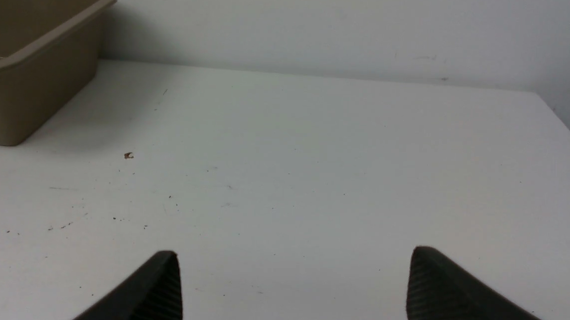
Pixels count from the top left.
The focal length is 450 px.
**Question:** Depth estimate for pixel column 393, row 100, please.
A) 527 mm
B) 2256 mm
C) 1090 mm
D) 254 mm
**Answer:** A)

**Question:** Which one is more distant from the lens: pixel column 49, row 26 or pixel column 373, row 199?
A) pixel column 373, row 199
B) pixel column 49, row 26
**Answer:** B)

**Question:** Please identify which of pixel column 377, row 14 and pixel column 526, row 224 is nearest the camera.
A) pixel column 526, row 224
B) pixel column 377, row 14
**Answer:** A)

**Question:** Next: pixel column 528, row 122 or pixel column 245, row 233, which is closer to the camera?
A) pixel column 528, row 122
B) pixel column 245, row 233
**Answer:** B)

